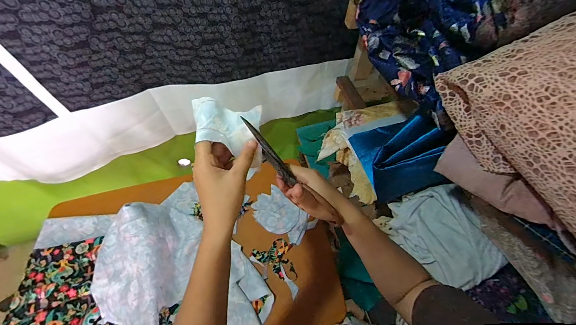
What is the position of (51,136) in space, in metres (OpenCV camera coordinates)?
(-0.693, -0.075, 0.720)

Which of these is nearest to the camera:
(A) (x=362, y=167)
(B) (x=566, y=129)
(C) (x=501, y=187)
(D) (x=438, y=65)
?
(B) (x=566, y=129)

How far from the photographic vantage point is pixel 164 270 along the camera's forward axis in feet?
1.875

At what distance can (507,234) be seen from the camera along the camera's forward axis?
15.19 inches

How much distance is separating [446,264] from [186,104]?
82.2cm

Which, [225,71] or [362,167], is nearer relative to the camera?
[362,167]

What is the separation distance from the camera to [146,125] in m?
0.839

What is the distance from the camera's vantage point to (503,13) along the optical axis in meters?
0.285

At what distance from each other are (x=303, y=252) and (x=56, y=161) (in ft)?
2.679

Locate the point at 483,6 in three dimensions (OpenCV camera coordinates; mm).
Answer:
(231, -183, 289)

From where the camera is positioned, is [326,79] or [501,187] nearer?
[501,187]

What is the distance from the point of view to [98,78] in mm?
661

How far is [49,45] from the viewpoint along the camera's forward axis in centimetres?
55.8

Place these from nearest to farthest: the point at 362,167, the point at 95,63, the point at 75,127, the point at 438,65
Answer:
the point at 438,65, the point at 362,167, the point at 95,63, the point at 75,127

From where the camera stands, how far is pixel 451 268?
0.411 metres

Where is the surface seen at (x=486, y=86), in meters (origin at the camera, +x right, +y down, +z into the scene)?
(0.216, -0.083, 0.267)

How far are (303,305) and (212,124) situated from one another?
495 millimetres

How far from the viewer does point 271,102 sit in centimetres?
89.9

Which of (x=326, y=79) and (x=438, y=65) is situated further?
(x=326, y=79)

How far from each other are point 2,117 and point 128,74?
0.309 metres

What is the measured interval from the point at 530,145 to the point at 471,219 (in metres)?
0.230

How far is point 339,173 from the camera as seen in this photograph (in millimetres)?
830

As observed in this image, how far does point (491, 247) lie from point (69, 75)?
38.97 inches
